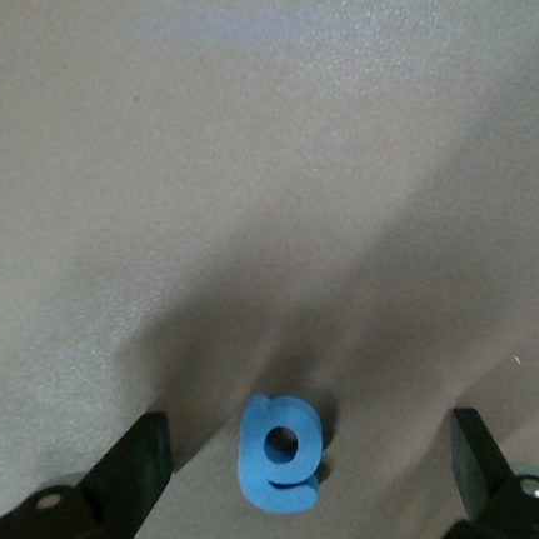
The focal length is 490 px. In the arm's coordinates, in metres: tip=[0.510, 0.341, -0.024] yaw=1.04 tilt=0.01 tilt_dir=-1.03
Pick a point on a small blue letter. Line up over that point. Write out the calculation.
Small blue letter: pixel (278, 477)
Going straight down, the gripper lands at: (310, 416)
Offset right in the image ≈ -0.008 m
Offset up in the image ≈ -0.006 m
Image right, in the arm's axes = (cos(yaw), sin(yaw)) = (cos(1.04), sin(1.04)) = (0.506, 0.862)
Image up, in the arm's axes = (-sin(yaw), cos(yaw)) = (-0.862, 0.506)
Move = offset right * image right + offset up * image up = -0.008 * (0.506, 0.862) + (-0.006) * (-0.862, 0.506) = (0.001, -0.010) m
New position = tip + move = (0.510, 0.341) + (0.001, -0.010) = (0.511, 0.331) m
Length of the move = sqrt(0.001^2 + (-0.010)^2) = 0.010 m
Lined up already (within 0.02 m)? 0.010 < 0.02, so yes
